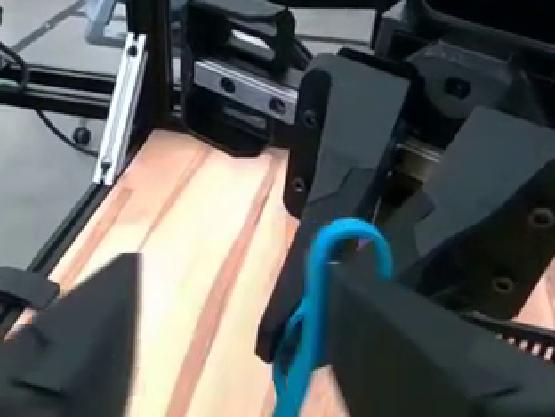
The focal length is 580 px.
> I need the depth offset of the spot at pixel (136,236) relative to the spot at pixel (472,357), please. [cm] Round it.
The spot at pixel (136,236) sits deeper in the scene than the spot at pixel (472,357), by 41 cm.
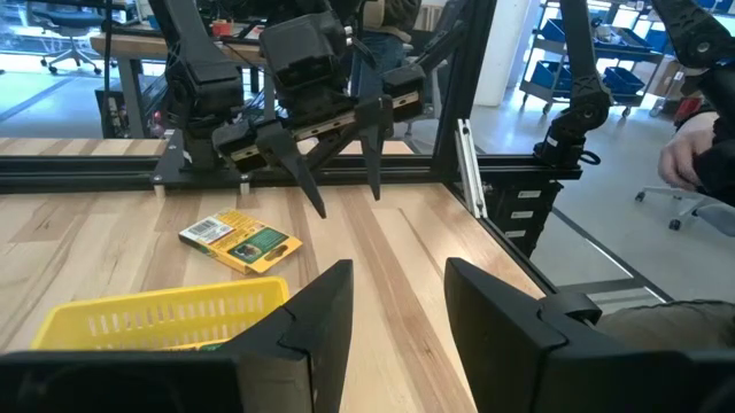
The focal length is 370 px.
> I need the depth offset of the spot at pixel (668,91) relative to the spot at pixel (440,209), please. [cm] Round it.
The spot at pixel (668,91) sits deeper in the scene than the spot at pixel (440,209), by 404 cm.
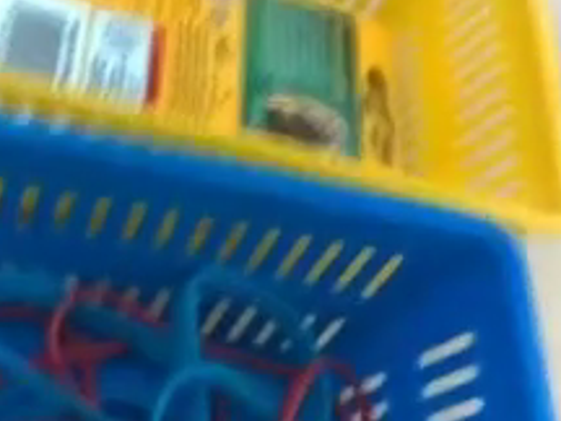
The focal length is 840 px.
> I need the depth offset of the spot at pixel (164,276) relative to the spot at pixel (24,139), please. [cm] Round it.
The spot at pixel (164,276) sits deeper in the scene than the spot at pixel (24,139), by 4 cm.
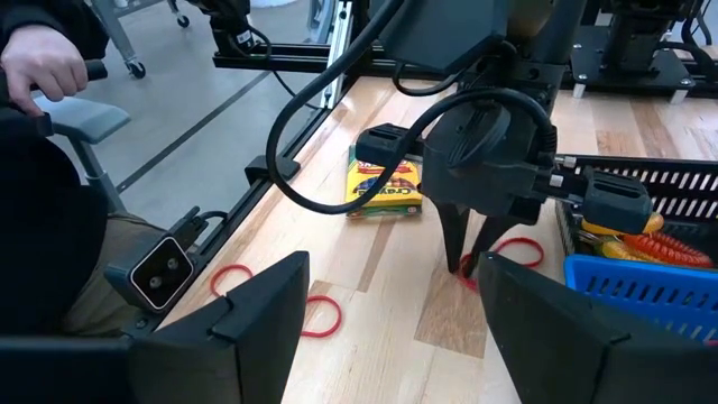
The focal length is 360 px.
> I need the depth offset of the spot at pixel (339,115) relative to the spot at pixel (336,351), please. [cm] Round it.
The spot at pixel (339,115) sits deeper in the scene than the spot at pixel (336,351), by 24 cm.
